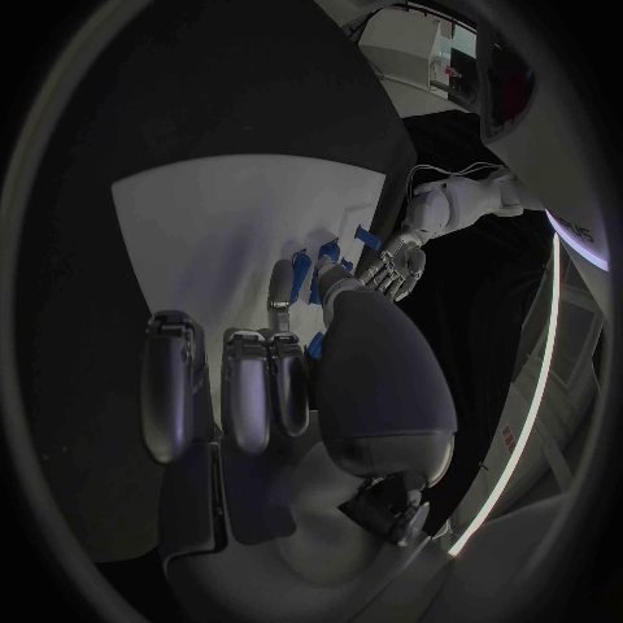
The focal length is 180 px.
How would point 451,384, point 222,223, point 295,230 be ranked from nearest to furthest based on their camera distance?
point 222,223
point 295,230
point 451,384

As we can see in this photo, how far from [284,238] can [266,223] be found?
0.087ft

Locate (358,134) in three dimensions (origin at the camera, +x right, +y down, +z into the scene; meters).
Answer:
(0.060, -0.166, 0.160)

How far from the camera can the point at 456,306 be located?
750 mm

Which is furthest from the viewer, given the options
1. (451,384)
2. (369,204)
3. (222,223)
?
(451,384)

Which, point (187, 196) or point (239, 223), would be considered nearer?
point (187, 196)

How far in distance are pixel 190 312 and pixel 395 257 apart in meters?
0.400

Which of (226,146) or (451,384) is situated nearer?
(226,146)

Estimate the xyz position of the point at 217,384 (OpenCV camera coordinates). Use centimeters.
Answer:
(-9.5, 6.3, 16.5)

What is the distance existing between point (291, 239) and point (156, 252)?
4.44 inches

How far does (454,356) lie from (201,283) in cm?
112.4

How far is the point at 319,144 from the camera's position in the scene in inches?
4.95

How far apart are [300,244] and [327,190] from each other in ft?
0.181

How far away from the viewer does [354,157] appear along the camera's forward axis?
0.581 ft

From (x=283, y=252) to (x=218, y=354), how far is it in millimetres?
97

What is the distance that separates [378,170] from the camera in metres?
0.251

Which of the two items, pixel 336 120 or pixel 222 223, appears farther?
pixel 336 120

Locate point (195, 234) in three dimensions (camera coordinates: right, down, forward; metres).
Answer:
(-0.063, -0.035, 0.083)

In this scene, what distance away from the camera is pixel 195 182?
0.069 m

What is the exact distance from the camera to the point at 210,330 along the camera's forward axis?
0.126m

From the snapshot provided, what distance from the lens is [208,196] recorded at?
0.260 feet

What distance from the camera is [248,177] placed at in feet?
0.307

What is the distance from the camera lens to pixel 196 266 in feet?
0.304
